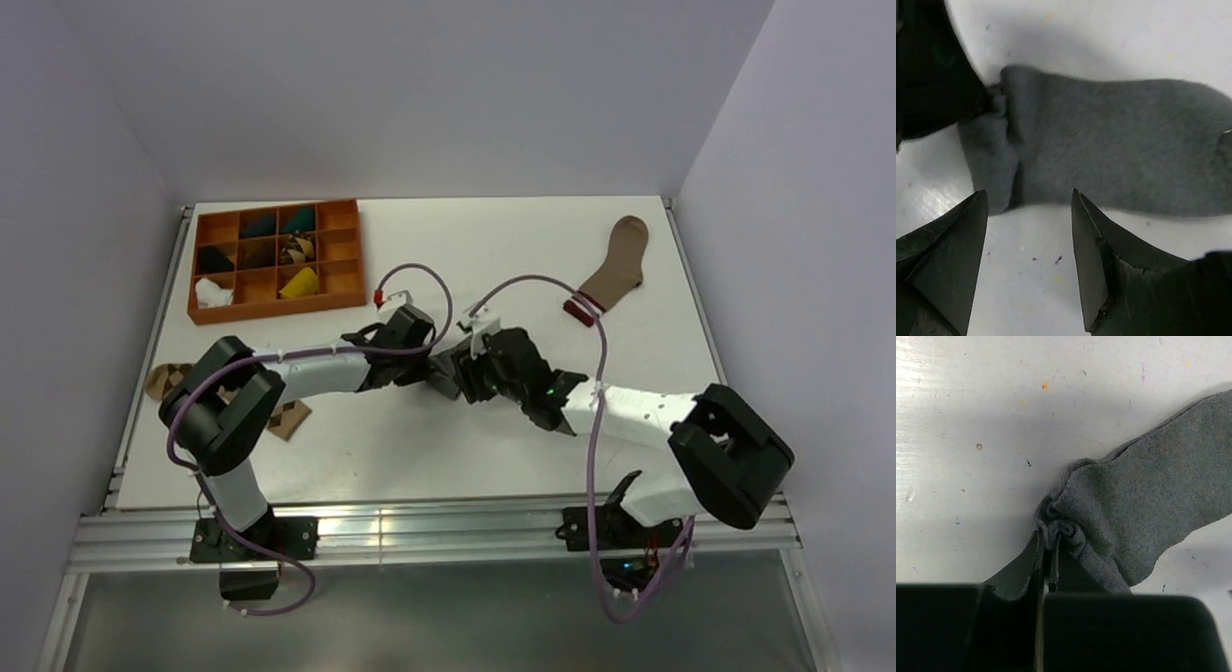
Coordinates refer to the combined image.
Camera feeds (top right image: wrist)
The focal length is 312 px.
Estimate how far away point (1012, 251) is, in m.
0.210
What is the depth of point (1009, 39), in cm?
22.5
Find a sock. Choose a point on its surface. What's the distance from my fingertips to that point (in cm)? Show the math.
Where the fingertips would meet: pixel (1027, 199), depth ≈ 14.9 cm
Sock: pixel (1135, 155), depth ≈ 20.4 cm
Ahead = object depth − fingertip depth = 20.4 − 14.9 = 5.5 cm
Right of the fingertips ≈ 6.9 cm
Down from the fingertips ≈ -2.2 cm
Straight-line distance = √(ahead² + right² + down²) = √(5.5² + 6.9² + (-2.2)²) = 9.1 cm
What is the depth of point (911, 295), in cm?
6.5
